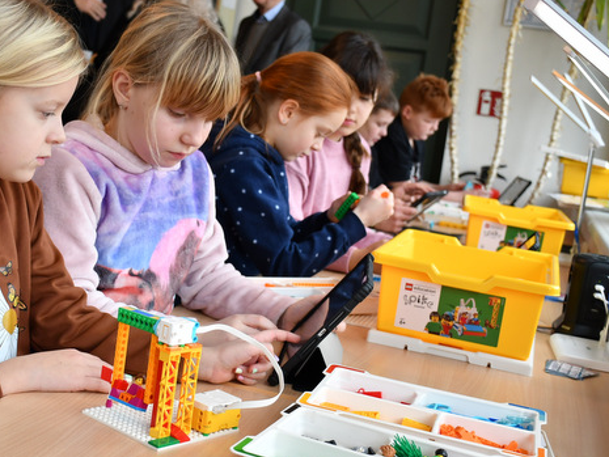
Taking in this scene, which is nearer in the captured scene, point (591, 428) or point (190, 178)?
point (591, 428)

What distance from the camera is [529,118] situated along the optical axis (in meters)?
4.84

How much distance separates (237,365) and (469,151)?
400 cm

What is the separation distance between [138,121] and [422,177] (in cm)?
377

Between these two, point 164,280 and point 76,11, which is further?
point 76,11

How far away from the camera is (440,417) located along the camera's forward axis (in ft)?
3.38

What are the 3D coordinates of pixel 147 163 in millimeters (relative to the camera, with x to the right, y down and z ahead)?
(-293, -122, 1519)

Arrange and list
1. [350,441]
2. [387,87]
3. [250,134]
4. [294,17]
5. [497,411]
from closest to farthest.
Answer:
[350,441] → [497,411] → [250,134] → [387,87] → [294,17]

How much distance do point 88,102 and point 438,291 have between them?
2.44 feet

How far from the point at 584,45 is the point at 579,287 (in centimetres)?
72

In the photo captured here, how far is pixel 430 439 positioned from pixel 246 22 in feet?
11.6

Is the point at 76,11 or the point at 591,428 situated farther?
the point at 76,11

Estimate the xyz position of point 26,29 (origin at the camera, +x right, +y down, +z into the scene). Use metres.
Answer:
(-0.37, -0.27, 1.09)

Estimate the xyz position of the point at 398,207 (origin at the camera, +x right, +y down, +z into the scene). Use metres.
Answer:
(0.35, -0.08, 3.05)

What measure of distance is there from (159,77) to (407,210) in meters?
1.75

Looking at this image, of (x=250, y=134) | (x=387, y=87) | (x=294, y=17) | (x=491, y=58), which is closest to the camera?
(x=250, y=134)

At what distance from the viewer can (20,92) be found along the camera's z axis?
1.08m

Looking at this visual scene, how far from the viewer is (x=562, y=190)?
168 inches

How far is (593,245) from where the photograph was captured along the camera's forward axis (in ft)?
9.16

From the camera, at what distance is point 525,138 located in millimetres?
4856

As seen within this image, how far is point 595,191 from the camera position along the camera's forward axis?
3600 mm

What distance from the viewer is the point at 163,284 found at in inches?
62.2

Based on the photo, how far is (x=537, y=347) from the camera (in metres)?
1.66
